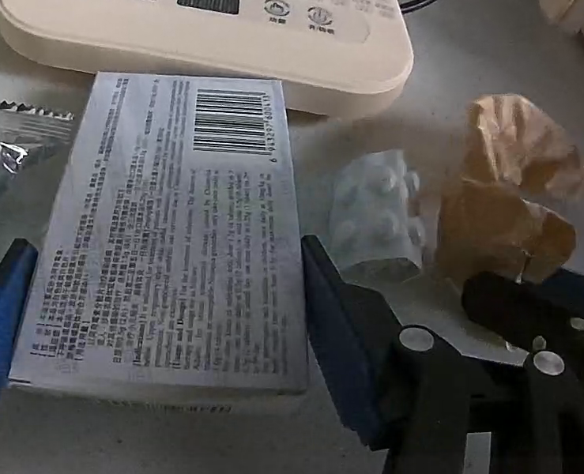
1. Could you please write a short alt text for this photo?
A gripper holds a box covered in small print, with a crumpled brown item and a piece of bubble wrap nearby on a grey surface.
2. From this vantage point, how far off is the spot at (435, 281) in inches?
6.9 inches or so.
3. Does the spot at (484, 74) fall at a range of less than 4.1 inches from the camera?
No.
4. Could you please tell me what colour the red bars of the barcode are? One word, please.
Black
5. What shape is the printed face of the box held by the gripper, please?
It is rectangular.
